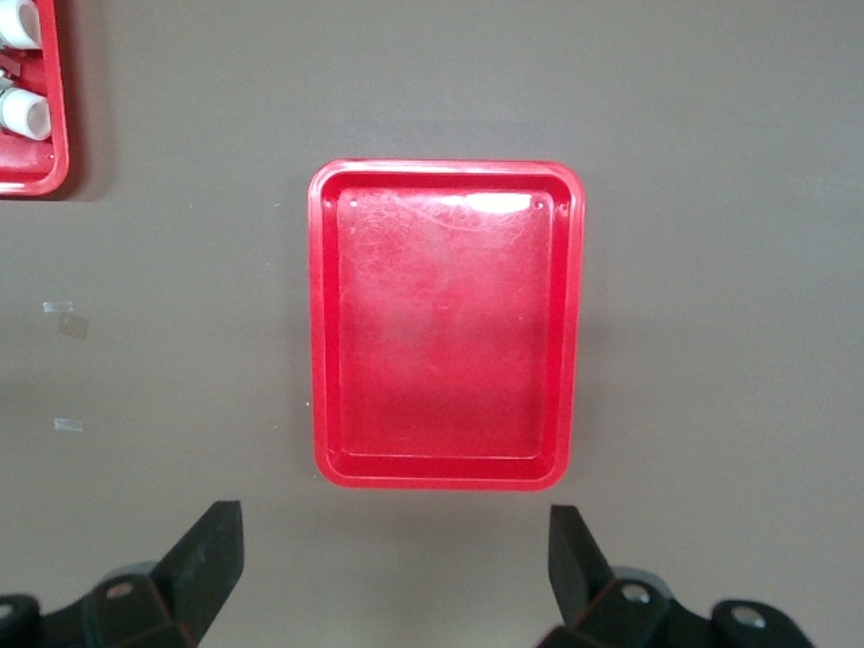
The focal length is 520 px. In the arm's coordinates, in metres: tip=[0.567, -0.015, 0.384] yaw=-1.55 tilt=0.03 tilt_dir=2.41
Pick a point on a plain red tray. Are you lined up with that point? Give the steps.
Plain red tray: at (446, 324)
Spot straight below the gripper: (429, 331)
Error right in the image ~ 0.018 m
Error up in the image ~ 0.008 m
Image right, in the arm's axes = (cos(yaw), sin(yaw)) = (cos(-1.55), sin(-1.55)) = (0.021, -1.000)
Image up, in the arm's axes = (-sin(yaw), cos(yaw)) = (1.000, 0.021)
Move = error right * image right + error up * image up = 0.018 * (0.021, -1.000) + 0.008 * (1.000, 0.021) = (0.008, -0.018) m
New position = tip + move = (0.567, -0.015) + (0.008, -0.018) = (0.575, -0.033) m
Length of the move = sqrt(0.008**2 + (-0.018)**2) = 0.01970 m
Lined up (within 0.02 m)? 0.01970 < 0.02, so yes
